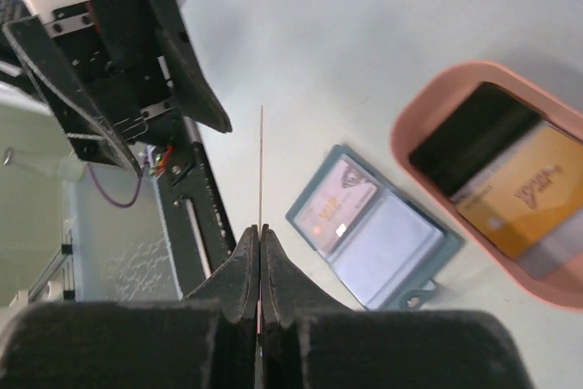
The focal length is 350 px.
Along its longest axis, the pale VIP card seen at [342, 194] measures 9.3 centimeters.
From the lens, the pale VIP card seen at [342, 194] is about 35.6 centimeters away.
